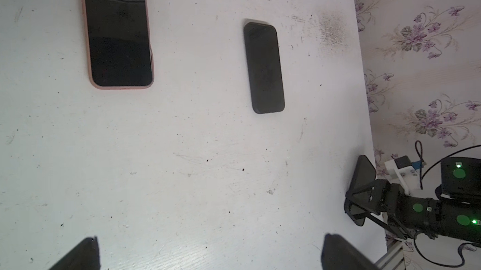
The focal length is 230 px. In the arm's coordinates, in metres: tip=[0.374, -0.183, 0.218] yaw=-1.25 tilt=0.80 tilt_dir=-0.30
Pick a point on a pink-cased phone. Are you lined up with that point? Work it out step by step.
Pink-cased phone: at (117, 21)
Going straight down, the gripper lands at: (117, 191)
Offset right in the image ≈ -0.015 m
Offset up in the image ≈ 0.189 m
Image right, in the arm's axes = (cos(yaw), sin(yaw)) = (cos(-1.25), sin(-1.25)) = (0.315, -0.949)
Image up, in the arm's axes = (-sin(yaw), cos(yaw)) = (0.949, 0.315)
Move = offset right × image right + offset up × image up = -0.015 × (0.315, -0.949) + 0.189 × (0.949, 0.315) = (0.175, 0.074) m
Target = tip + move = (0.374, -0.183) + (0.175, 0.074) = (0.549, -0.109) m
Length of the move = √(0.175² + 0.074²) = 0.190 m
Lined up (within 0.02 m)? 0.190 ≥ 0.02, so no
